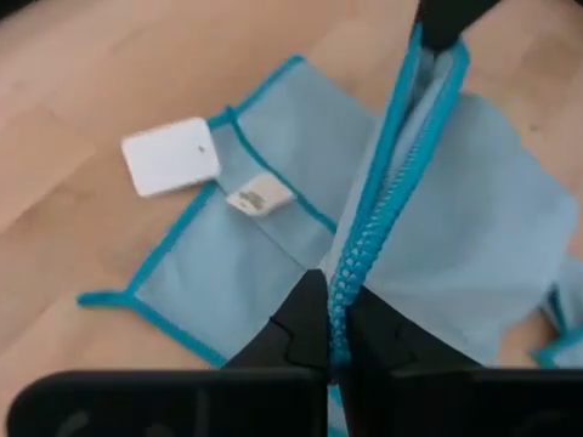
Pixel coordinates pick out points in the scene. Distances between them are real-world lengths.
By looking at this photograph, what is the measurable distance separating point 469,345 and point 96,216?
0.220m

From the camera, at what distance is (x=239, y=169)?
0.799ft

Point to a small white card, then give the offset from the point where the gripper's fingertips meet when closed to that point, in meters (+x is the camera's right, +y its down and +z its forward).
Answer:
(169, 157), offset (-0.084, -0.057, 0.128)

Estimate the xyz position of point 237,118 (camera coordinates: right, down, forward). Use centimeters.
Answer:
(-3.5, -6.5, 25.7)

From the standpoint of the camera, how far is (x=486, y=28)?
13.42 inches

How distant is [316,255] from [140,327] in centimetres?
10.3

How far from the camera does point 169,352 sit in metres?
0.197

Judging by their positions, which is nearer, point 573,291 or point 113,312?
point 113,312

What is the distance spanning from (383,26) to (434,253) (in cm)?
19.5

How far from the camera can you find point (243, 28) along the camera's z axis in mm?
287

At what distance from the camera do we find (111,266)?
0.680 feet

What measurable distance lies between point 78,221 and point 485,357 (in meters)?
0.240

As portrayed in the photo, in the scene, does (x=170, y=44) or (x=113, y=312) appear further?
(x=170, y=44)

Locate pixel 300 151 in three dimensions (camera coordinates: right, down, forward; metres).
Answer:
(0.006, -0.044, 0.257)

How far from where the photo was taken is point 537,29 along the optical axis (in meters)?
0.354

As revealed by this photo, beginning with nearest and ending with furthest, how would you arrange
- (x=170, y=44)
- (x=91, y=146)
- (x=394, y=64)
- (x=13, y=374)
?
(x=13, y=374)
(x=91, y=146)
(x=170, y=44)
(x=394, y=64)

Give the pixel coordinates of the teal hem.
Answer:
[377,219]

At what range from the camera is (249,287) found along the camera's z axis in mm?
217

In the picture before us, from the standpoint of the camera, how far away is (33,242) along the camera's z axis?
20.4cm
